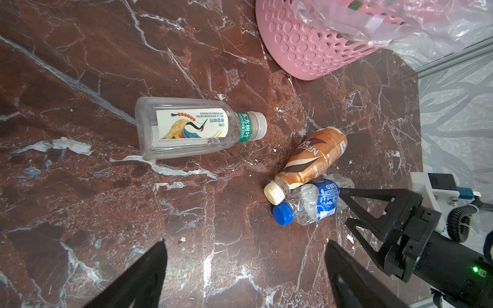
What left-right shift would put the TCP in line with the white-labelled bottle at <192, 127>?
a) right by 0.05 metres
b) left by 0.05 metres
b
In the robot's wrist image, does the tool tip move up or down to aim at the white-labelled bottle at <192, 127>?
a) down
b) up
b
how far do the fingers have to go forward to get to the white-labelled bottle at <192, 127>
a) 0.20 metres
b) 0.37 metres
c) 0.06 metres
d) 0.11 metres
d
